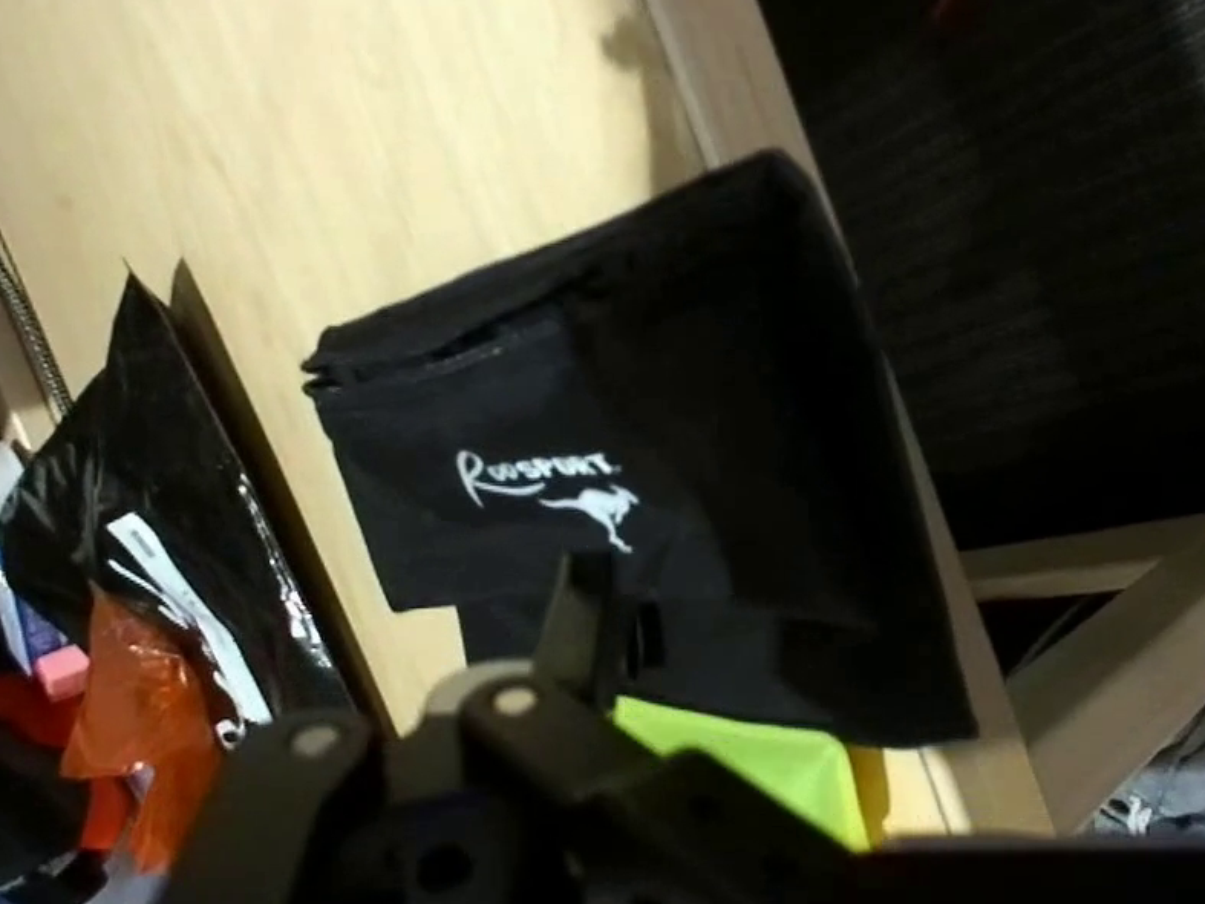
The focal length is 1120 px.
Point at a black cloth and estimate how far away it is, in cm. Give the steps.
Pixel: (619, 397)
Edge pixels: (547, 247), (724, 714)
Apparent span = √((724 - 547)² + (714 - 247)²) = 499 px
True span ≈ 9.6 cm
Distance = focal length · true span / apparent span = 1120 · 9.6 / 499 = 21.5 cm
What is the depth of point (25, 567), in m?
0.56
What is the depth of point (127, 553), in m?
0.47
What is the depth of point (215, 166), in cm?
35.4
